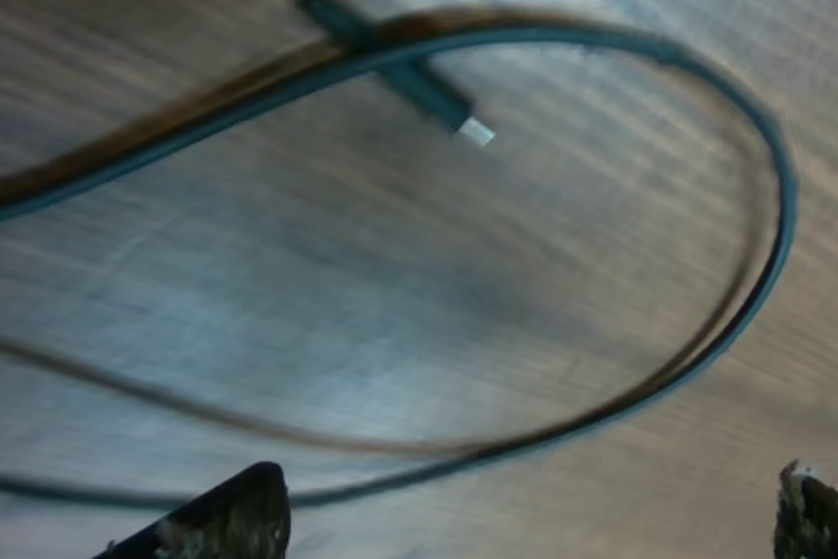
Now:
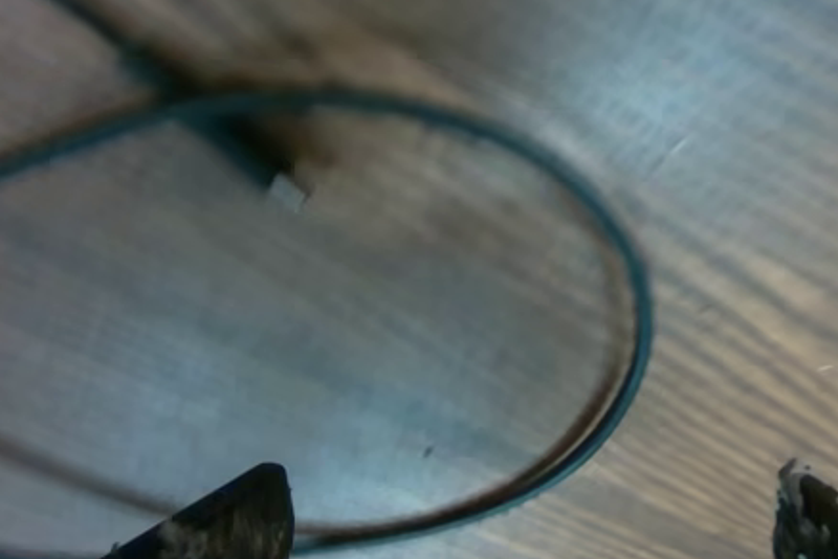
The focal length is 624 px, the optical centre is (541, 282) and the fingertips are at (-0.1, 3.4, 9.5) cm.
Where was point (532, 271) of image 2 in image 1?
[678, 184]
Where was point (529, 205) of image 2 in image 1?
[679, 121]
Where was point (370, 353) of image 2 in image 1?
[527, 278]
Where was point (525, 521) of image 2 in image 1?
[657, 410]
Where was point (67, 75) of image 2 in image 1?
[241, 23]
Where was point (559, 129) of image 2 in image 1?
[712, 45]
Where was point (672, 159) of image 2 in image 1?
[807, 68]
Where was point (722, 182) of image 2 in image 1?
out of view
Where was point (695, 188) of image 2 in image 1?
[825, 94]
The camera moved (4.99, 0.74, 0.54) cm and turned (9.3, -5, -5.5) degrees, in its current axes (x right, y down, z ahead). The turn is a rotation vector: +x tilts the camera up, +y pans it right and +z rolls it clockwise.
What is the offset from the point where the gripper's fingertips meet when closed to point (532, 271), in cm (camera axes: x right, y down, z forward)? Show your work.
Match in image 1: (678, 184)
Lens distortion: small
With the camera's turn undone = (678, 184) rotated by (-9.3, 5, 5.5) degrees = (739, 301)
Shift in x = 739 - 532 = 207 px
Pixels from centre = 739 - 541 = 198 px
Depth = (focal length * move right - pixels from centre * move ahead) / shift = (624 * 4.99 - 198 * 0.54) / 207 = (3113.76 - 106.92) / 207 = 3006.84 / 207 = 14.5 cm
Right of the camera = (x - centre x) * depth / focal length = (532 - 541) * 14.5 / 624 = -0.2 cm
Down from the camera = (y - centre y) * depth / focal length = (271 - 282) * 14.5 / 624 = -0.3 cm
From the fingertips = (right, down, depth) - fingertips = (-0.2, -0.3, 14.5) - (-0.1, 3.4, 9.5) = (-0.1, -3.7, 5.0) cm
Is that point where the fingertips would close? no
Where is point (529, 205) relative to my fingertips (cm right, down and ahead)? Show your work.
Match in image 1: (679, 121)
Lens distortion: small
With the camera's turn undone = (679, 121) rotated by (-9.3, 5, 5.5) degrees = (743, 239)
Shift in x = 743 - 529 = 214 px
Pixels from centre = 743 - 541 = 202 px
Depth = (focal length * move right - pixels from centre * move ahead) / shift = (624 * 4.99 - 202 * 0.54) / 214 = (3113.76 - 109.08) / 214 = 3004.68 / 214 = 14.0 cm
Right of the camera = (x - centre x) * depth / focal length = (529 - 541) * 14.0 / 624 = -0.3 cm
Down from the camera = (y - centre y) * depth / focal length = (205 - 282) * 14.0 / 624 = -1.7 cm
From the fingertips = (right, down, depth) - fingertips = (-0.3, -1.7, 14.0) - (-0.1, 3.4, 9.5) = (-0.2, -5.1, 4.5) cm
Is that point where the fingertips would close? no
